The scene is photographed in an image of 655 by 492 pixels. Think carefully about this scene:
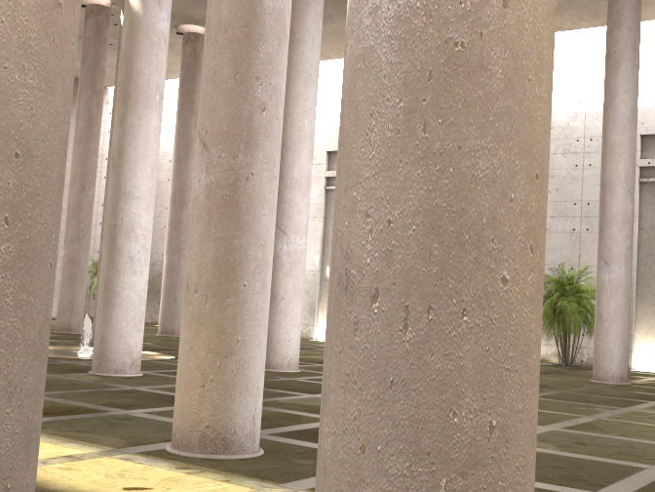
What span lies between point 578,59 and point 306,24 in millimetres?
13922

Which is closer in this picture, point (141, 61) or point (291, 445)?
point (291, 445)

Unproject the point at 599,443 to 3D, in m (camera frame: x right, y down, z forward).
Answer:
(3.14, 2.28, 9.92)

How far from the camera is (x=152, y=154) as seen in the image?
14.8 m

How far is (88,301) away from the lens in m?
38.9

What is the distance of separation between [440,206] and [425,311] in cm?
35

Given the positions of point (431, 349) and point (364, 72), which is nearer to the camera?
point (431, 349)

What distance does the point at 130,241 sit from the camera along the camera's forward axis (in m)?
14.5

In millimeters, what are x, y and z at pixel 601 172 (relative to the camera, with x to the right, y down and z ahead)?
(6541, -1754, 20373)

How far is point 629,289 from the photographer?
65.3 feet

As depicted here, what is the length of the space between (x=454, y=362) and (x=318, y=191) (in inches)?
1234

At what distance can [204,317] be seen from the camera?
7710mm

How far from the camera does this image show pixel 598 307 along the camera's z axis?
20049mm

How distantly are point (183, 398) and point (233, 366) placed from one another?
1.77 ft

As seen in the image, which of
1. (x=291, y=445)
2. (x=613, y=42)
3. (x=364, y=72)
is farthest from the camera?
(x=613, y=42)

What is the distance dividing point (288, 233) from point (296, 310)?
1.56 metres

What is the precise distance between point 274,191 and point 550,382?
12.7 metres

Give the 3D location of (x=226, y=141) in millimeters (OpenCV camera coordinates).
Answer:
(-906, -943, 7793)

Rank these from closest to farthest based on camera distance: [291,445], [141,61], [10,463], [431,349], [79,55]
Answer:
[431,349], [10,463], [291,445], [141,61], [79,55]

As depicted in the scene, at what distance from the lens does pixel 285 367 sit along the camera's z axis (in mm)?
17312

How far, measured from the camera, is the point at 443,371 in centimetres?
283

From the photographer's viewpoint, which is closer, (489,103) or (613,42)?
(489,103)

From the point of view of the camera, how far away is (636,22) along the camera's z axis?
2029 cm
